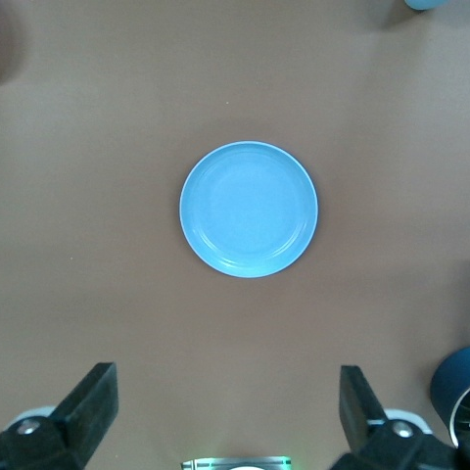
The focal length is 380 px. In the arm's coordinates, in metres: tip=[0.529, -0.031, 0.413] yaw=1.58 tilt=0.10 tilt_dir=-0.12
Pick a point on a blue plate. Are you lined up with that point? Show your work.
Blue plate: at (249, 201)
Spot straight below the gripper: (250, 218)
Error right in the picture ≈ -0.001 m
Error up in the picture ≈ 0.026 m
Picture right, in the arm's axes = (cos(yaw), sin(yaw)) = (cos(1.58), sin(1.58)) = (-0.009, 1.000)
Picture up, in the arm's axes = (-sin(yaw), cos(yaw)) = (-1.000, -0.009)
Move = error right * picture right + error up * picture up = -0.001 * (-0.009, 1.000) + 0.026 * (-1.000, -0.009) = (-0.026, -0.001) m
Goal = tip + move = (0.529, -0.031) + (-0.026, -0.001) = (0.503, -0.032) m
Distance to move = sqrt((-0.026)^2 + (-0.001)^2) = 0.026 m
Lined up (within 0.02 m)? 0.026 >= 0.02, so no
